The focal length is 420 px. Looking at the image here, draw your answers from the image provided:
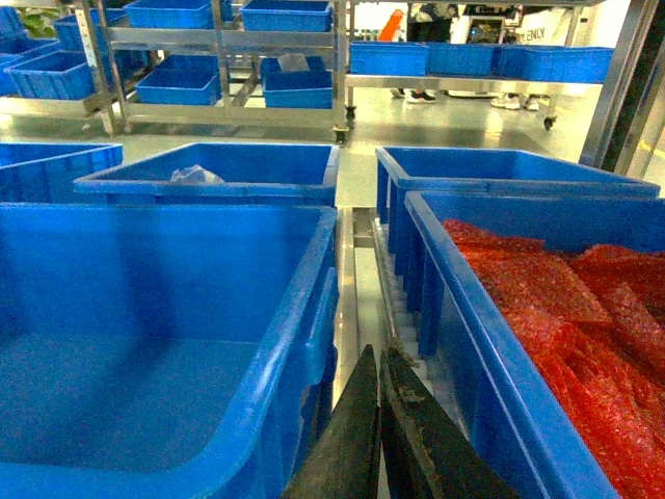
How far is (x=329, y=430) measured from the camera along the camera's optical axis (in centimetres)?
7.0

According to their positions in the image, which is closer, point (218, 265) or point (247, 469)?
point (247, 469)

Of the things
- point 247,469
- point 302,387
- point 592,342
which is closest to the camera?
point 247,469

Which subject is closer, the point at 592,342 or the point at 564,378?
the point at 564,378

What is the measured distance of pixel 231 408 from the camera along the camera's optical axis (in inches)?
6.27

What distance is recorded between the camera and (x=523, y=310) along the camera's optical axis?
37.7 centimetres

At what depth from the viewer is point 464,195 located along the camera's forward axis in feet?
1.790

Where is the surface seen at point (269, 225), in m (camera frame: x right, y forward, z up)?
(-0.070, 0.414, 0.033)

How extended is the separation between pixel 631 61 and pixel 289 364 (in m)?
0.802

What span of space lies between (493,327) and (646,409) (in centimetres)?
15.7

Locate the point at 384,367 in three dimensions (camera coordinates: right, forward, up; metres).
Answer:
(0.010, 0.090, -0.024)

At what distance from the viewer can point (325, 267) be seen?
304mm

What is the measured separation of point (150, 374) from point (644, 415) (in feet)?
1.404

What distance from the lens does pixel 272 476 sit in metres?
0.182

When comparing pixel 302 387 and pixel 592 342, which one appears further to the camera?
pixel 592 342

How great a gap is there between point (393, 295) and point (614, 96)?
0.551m

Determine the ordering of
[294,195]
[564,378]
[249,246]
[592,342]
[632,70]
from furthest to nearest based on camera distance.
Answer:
[632,70], [294,195], [249,246], [592,342], [564,378]

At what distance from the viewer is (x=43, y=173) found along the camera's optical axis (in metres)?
0.743

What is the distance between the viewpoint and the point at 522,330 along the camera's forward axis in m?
0.347

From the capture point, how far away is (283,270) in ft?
1.420

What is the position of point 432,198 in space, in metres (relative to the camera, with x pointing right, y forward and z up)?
(0.122, 0.547, 0.079)

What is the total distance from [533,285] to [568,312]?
49 mm

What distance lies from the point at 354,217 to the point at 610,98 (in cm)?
56.1
